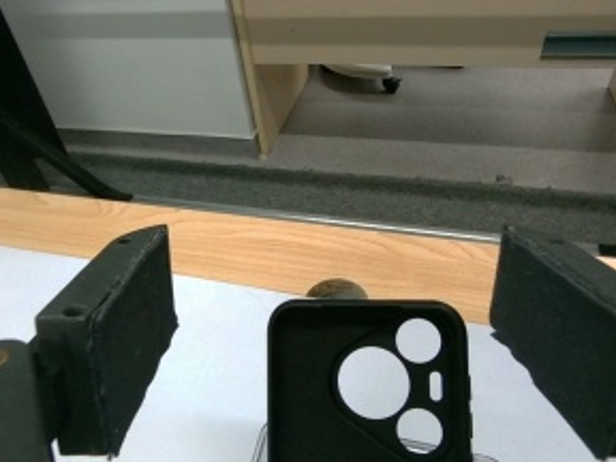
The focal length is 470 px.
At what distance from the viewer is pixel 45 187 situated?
4.985ft

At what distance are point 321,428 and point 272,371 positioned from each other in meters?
0.030

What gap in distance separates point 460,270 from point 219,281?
0.621 feet

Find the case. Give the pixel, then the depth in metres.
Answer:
[366,390], 0.283 metres

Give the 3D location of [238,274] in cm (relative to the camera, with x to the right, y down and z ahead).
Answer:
(-5.8, 3.7, 38.8)

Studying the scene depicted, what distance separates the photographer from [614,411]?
7.0cm

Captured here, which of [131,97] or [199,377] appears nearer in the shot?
[199,377]

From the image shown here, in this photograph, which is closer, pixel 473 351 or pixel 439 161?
pixel 473 351

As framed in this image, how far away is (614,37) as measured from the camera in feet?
3.597

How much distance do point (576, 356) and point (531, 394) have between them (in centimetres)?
22.5

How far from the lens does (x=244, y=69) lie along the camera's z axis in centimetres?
138.5

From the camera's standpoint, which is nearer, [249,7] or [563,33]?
[563,33]

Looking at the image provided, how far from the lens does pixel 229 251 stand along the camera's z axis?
410 millimetres

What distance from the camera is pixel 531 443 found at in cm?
25.3

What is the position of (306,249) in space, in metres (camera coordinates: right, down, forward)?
(-0.001, 0.016, 0.403)

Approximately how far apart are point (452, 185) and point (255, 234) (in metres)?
1.109

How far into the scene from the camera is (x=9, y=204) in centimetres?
49.6

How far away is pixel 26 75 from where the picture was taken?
4.174 ft
